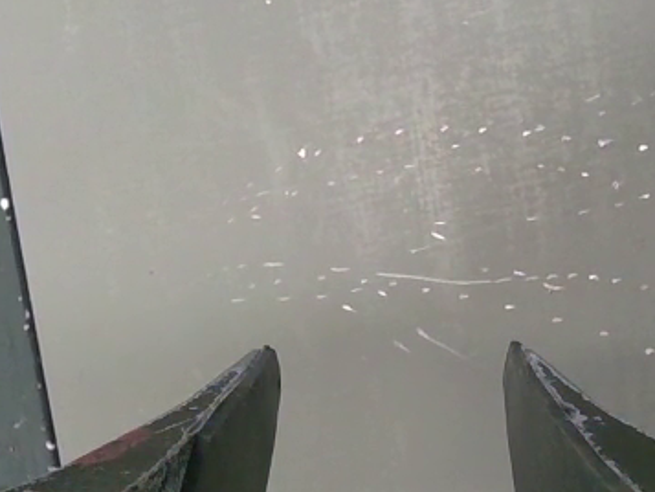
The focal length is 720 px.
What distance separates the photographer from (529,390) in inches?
4.75

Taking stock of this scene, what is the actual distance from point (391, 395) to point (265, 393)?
11.6cm

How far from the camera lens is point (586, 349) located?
21.9cm

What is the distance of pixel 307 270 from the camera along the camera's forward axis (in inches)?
10.17

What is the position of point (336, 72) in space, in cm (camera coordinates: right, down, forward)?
(0.4, -6.0, 25.1)

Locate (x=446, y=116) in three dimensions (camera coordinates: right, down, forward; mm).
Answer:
(40, -42, 235)

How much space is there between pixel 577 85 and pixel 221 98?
12.7cm

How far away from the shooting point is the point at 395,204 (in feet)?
0.80

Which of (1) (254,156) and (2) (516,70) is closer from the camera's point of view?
(2) (516,70)

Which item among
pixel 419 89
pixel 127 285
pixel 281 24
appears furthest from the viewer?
pixel 127 285

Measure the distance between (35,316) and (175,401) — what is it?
2.89 inches

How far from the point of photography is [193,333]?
0.916 ft

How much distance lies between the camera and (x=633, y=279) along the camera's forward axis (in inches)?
8.36

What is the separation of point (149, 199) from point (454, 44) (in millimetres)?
129

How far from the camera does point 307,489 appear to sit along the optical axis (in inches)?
10.32

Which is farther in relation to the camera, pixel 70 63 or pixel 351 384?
pixel 70 63

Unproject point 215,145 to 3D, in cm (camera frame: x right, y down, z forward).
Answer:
(-4.0, -3.7, 27.2)

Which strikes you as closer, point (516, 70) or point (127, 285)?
point (516, 70)

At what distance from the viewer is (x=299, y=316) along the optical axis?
26.0 centimetres

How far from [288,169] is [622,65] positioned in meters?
0.12

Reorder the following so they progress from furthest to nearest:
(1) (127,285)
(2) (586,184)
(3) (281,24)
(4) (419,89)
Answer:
(1) (127,285)
(3) (281,24)
(4) (419,89)
(2) (586,184)

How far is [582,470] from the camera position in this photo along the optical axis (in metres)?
0.09

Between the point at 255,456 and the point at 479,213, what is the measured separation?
13.1 cm
